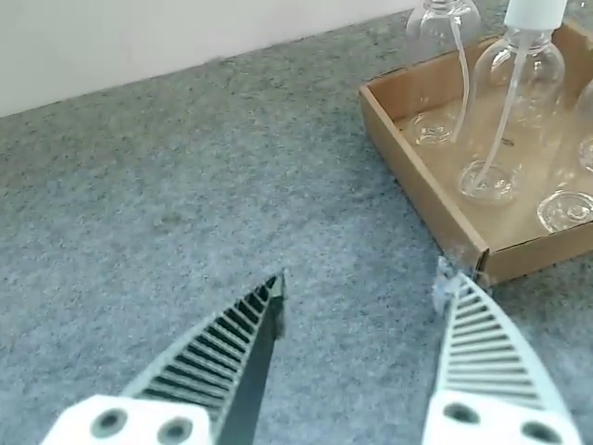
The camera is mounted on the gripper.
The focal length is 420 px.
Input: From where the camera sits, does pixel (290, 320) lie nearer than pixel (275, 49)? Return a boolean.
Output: True
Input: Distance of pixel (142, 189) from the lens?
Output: 325 mm.
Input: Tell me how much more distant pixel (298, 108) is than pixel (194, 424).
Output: 275 mm.
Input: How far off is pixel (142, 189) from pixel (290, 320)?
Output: 166 mm.
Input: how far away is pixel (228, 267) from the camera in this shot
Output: 267 mm.
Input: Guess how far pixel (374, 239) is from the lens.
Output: 260 mm.
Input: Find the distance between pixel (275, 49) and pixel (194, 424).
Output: 392 mm.
